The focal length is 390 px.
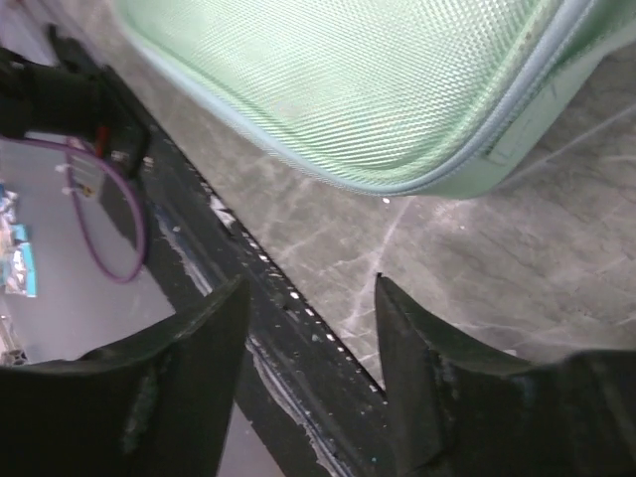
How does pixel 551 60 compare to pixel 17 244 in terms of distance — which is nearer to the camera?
pixel 551 60

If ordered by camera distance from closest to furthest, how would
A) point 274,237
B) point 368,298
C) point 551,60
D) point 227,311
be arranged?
point 551,60
point 227,311
point 368,298
point 274,237

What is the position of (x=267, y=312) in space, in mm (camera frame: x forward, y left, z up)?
(291, 43, -56)

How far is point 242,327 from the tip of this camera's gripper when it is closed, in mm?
30

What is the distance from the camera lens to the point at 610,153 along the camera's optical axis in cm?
16.3

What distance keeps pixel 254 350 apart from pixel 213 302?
19.9 centimetres

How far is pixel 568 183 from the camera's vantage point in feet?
0.566

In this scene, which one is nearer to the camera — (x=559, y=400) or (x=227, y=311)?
(x=559, y=400)

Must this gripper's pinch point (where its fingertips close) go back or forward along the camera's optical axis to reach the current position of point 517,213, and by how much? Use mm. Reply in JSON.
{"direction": "forward", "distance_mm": 37}

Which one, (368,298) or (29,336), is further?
(29,336)

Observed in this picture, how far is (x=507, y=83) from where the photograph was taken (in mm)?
94

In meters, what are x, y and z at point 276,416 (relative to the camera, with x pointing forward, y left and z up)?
(0.290, 0.036, -0.134)

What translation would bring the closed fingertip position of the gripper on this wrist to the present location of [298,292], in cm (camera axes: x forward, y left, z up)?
(12.3, 1.3, -2.0)

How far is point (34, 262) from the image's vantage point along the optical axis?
0.570 meters

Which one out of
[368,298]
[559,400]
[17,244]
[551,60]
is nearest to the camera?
[559,400]

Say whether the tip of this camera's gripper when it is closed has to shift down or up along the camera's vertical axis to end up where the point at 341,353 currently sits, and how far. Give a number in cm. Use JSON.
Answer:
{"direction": "down", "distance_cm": 5.7}

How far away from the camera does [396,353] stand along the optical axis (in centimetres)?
10.4

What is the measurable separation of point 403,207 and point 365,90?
0.366 ft

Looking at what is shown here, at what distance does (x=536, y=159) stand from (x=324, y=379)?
0.607 ft

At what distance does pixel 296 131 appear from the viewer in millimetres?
137

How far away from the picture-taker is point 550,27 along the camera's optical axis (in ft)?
0.287

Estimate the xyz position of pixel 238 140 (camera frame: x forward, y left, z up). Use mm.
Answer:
(295, 66, 73)

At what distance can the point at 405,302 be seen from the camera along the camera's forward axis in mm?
112

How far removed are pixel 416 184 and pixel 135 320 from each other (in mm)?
381

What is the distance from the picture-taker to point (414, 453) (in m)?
0.082

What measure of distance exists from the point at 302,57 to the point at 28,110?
1.063 ft

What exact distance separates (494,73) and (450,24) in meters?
0.018
